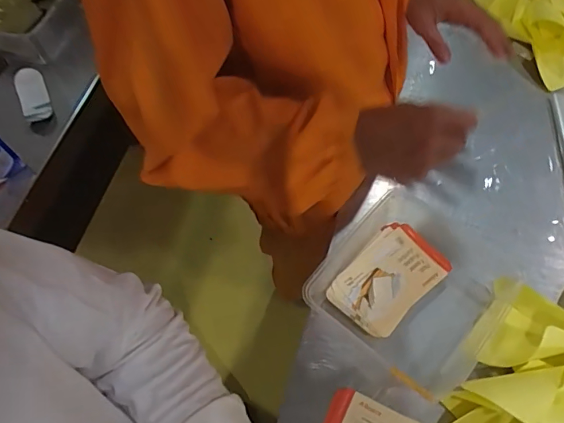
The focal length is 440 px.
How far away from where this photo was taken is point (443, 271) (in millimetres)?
541

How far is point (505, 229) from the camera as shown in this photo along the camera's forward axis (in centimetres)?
60.6

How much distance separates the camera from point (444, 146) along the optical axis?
37.4cm

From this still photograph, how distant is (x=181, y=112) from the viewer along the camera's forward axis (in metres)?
0.392

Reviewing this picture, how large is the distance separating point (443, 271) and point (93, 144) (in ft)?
1.999

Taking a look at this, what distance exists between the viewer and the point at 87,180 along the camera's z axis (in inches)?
33.03

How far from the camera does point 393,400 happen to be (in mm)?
512

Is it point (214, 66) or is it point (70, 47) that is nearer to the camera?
point (214, 66)

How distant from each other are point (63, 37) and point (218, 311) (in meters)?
0.921

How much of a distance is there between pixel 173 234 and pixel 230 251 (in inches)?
7.36

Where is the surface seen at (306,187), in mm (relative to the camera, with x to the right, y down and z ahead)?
(23, -22, 398)

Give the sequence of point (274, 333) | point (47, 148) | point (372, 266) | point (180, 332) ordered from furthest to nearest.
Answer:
point (274, 333) > point (47, 148) > point (372, 266) > point (180, 332)

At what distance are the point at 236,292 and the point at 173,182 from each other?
99.3cm

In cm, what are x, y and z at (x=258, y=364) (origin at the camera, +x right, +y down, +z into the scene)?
(-7.1, 46.6, 136.0)

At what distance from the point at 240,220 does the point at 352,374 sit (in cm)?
90.4

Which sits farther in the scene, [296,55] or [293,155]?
[296,55]

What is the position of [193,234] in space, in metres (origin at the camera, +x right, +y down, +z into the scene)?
(-0.277, 0.073, 1.431)

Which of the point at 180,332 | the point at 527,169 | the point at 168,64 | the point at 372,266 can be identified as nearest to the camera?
the point at 168,64

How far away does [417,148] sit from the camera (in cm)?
36.7

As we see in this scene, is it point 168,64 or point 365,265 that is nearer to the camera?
point 168,64

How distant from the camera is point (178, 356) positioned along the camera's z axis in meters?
0.399

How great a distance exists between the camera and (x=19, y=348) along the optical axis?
0.262 metres

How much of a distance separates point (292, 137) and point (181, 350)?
0.697 feet
